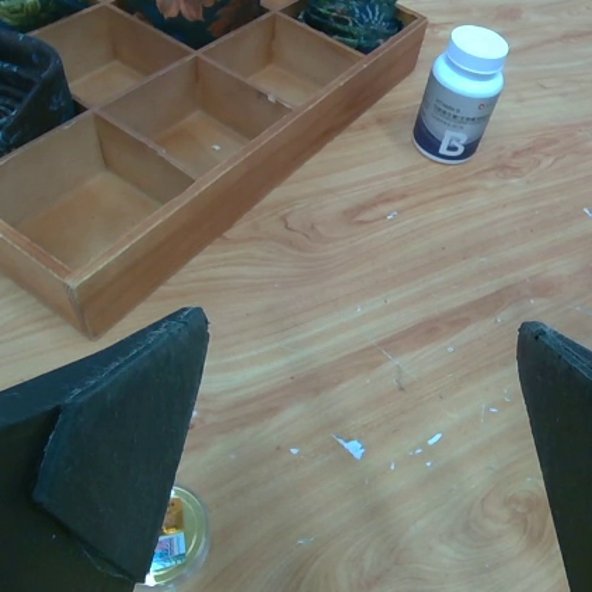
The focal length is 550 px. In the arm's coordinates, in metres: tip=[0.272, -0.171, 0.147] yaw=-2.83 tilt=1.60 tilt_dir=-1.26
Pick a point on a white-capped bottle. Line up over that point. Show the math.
White-capped bottle: pixel (465, 86)
Where the gripper would land: (315, 493)
Offset right in the picture: about 0.073 m
Offset up in the picture: about 0.240 m
Picture right, in the arm's axes = (cos(yaw), sin(yaw)) = (cos(-2.83), sin(-2.83)) = (-0.952, -0.307)
Picture up, in the arm's axes = (-sin(yaw), cos(yaw)) = (0.307, -0.952)
Move = offset right * picture right + offset up * picture up = 0.073 * (-0.952, -0.307) + 0.240 * (0.307, -0.952) = (0.004, -0.251) m
Target = tip + move = (0.272, -0.171) + (0.004, -0.251) = (0.276, -0.422) m
Distance to move = sqrt(0.004^2 + (-0.251)^2) = 0.251 m
Lined up before moving (within 0.02 m)? 0.251 >= 0.02, so no
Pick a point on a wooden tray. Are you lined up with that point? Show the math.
Wooden tray: pixel (184, 135)
Where the gripper would land: (315, 493)
Offset right in the picture: about -0.109 m
Offset up in the picture: about 0.224 m
Picture right, in the arm's axes = (cos(yaw), sin(yaw)) = (cos(-2.83), sin(-2.83)) = (-0.952, -0.307)
Picture up, in the arm's axes = (-sin(yaw), cos(yaw)) = (0.307, -0.952)
Move = offset right * picture right + offset up * picture up = -0.109 * (-0.952, -0.307) + 0.224 * (0.307, -0.952) = (0.173, -0.180) m
Target = tip + move = (0.272, -0.171) + (0.173, -0.180) = (0.445, -0.351) m
Distance to move = sqrt(0.173^2 + (-0.180)^2) = 0.250 m
Lined up (within 0.02 m)? 0.250 >= 0.02, so no
